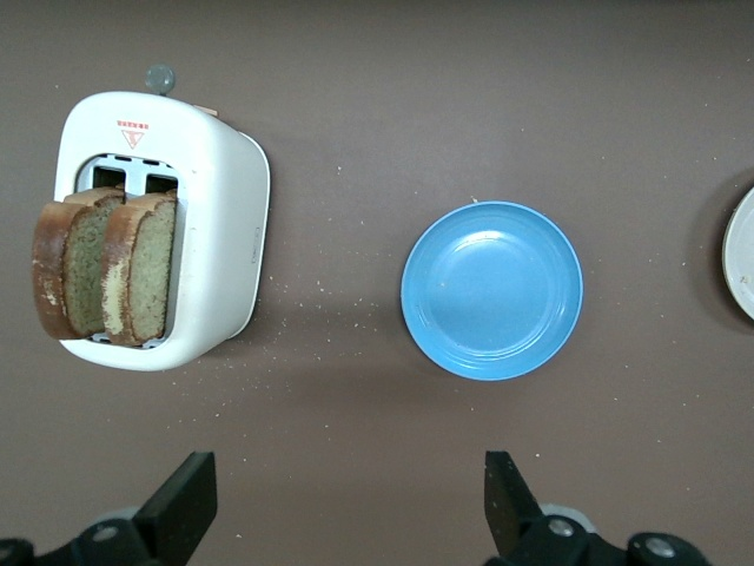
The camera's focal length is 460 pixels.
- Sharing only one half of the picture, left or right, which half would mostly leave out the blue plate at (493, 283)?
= left
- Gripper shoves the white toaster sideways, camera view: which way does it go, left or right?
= left
